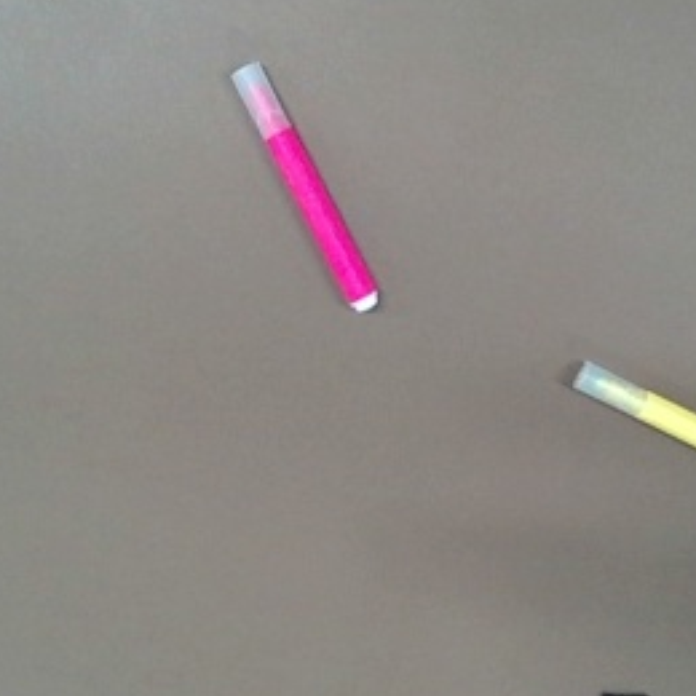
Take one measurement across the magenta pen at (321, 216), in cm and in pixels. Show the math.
Real span ≈ 13.3 cm
Opposite edges: (244, 65), (368, 308)
Span in pixels = √((368 − 244)² + (308 − 65)²) = 273 px
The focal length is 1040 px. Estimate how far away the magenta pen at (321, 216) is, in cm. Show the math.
Distance = focal length × real span / span in pixels = 1040 × 13.3 / 273 = 50.7 cm
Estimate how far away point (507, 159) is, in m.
0.51
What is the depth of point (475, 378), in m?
0.54
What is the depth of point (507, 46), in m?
0.50
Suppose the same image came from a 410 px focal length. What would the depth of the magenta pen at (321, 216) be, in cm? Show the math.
Distance = focal length × real span / span in pixels = 410 × 13.3 / 273 = 20.0 cm
